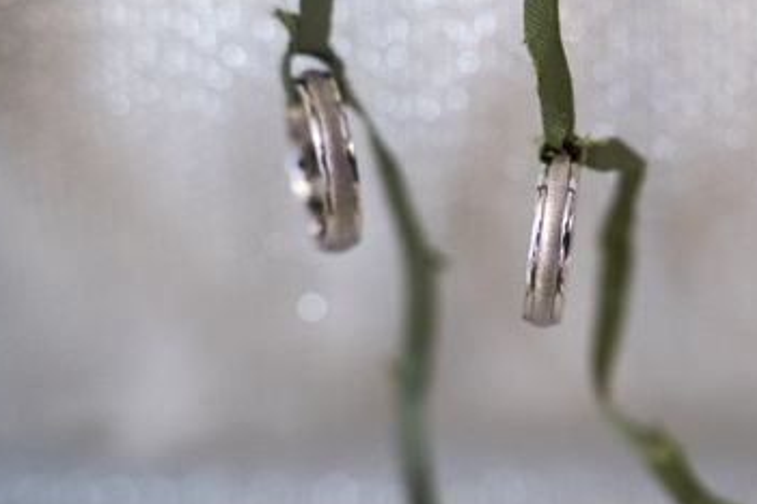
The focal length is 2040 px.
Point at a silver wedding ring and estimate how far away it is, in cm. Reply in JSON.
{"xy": [324, 160], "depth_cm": 24.1}
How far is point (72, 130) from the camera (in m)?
0.323
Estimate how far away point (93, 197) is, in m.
0.328
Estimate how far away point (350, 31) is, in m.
0.302
